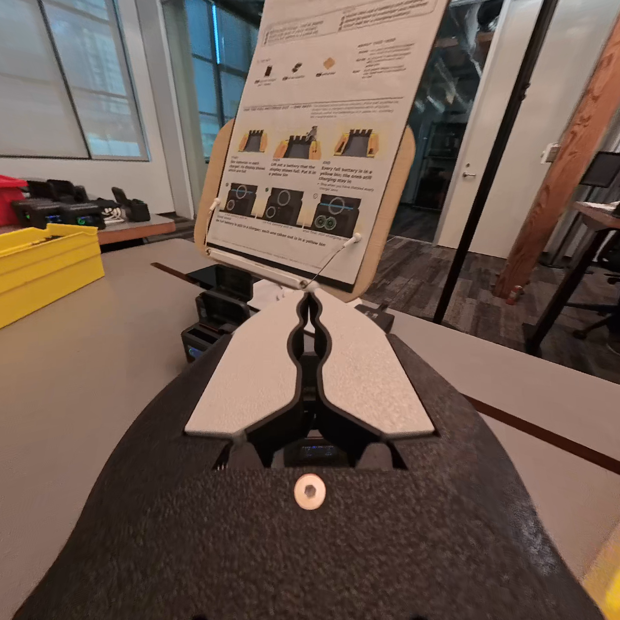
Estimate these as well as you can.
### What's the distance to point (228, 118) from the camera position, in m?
Approximately 4.461 meters.

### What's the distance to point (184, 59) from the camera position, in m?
Approximately 3.324 meters.

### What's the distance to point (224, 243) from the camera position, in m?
Approximately 0.428 meters.

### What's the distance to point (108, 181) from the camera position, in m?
Approximately 3.372 meters.

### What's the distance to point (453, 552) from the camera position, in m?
Approximately 0.042 meters.

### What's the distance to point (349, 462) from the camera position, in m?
Approximately 0.237 meters.

